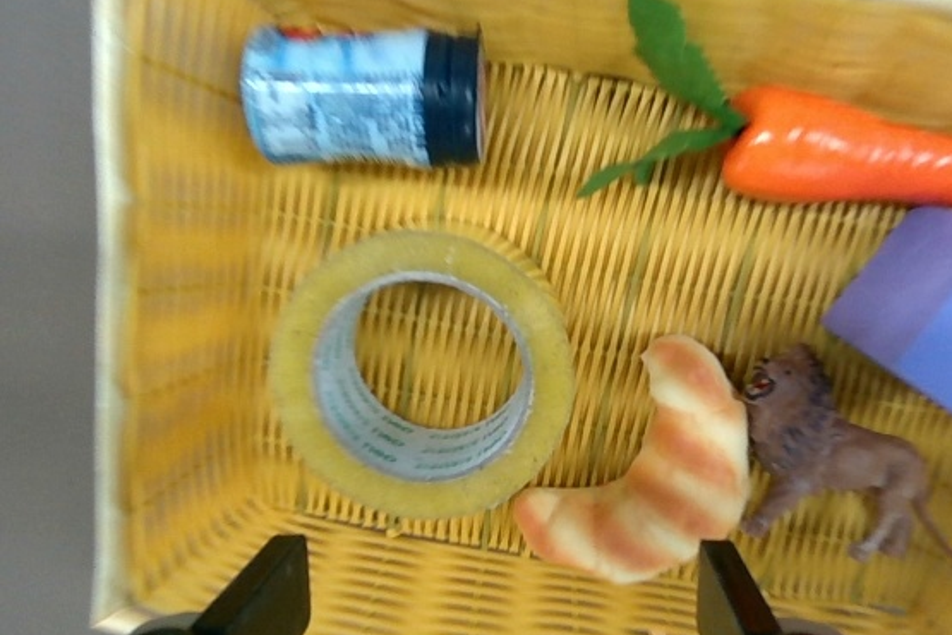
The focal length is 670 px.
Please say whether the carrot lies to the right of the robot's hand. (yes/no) Yes
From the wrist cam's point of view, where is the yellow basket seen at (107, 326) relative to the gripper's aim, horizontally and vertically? 145 mm to the left; 47 mm up
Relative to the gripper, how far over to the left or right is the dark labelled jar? 53 mm to the left
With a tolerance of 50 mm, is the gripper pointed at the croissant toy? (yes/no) No
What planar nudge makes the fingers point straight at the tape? 46 mm to the left; 17 mm up
